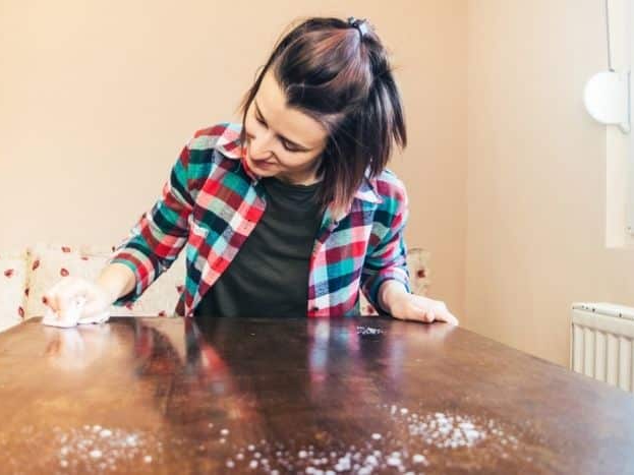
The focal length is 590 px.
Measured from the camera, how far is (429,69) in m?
2.16

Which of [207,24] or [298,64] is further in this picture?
[207,24]

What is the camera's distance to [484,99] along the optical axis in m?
2.04

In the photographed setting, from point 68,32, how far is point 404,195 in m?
1.41

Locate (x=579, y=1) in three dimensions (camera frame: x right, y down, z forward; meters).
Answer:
(0.67, -0.60, 1.49)

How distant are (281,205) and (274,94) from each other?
0.25 m

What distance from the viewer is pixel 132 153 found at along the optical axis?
1.96m

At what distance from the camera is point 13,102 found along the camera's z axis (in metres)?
1.92

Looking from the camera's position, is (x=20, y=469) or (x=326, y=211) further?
(x=326, y=211)

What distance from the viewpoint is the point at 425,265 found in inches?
77.9

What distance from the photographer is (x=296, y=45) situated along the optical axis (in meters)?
0.87

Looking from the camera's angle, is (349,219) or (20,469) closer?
(20,469)

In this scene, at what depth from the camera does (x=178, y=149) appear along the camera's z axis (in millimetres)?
1983

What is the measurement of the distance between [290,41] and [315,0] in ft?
4.19

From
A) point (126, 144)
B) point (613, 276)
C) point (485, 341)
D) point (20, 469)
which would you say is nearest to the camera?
point (20, 469)

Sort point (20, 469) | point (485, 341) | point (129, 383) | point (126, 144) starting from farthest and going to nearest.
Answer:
point (126, 144), point (485, 341), point (129, 383), point (20, 469)

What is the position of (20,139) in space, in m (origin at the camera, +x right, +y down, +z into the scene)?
(-0.96, -0.32, 1.92)

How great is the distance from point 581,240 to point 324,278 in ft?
2.51

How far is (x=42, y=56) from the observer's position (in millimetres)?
1927

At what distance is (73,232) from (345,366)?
1586 mm

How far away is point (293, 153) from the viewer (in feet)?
2.95

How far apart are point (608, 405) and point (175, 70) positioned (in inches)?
71.0

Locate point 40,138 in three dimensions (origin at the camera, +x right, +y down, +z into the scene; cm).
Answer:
(-90, -32, 193)
